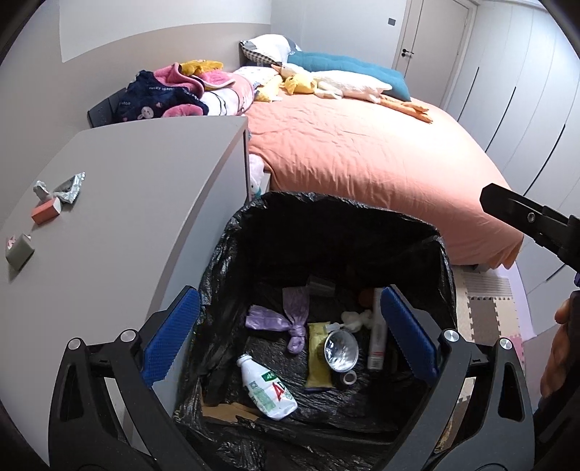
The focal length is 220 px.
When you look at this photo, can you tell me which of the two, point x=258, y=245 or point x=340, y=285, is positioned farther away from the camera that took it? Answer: point x=340, y=285
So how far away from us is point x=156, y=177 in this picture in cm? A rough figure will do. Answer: 23
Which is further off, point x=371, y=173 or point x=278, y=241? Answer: point x=371, y=173
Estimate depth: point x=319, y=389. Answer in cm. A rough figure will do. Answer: 34
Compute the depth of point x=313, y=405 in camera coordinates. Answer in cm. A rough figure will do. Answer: 32
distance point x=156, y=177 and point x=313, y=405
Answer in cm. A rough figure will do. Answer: 45
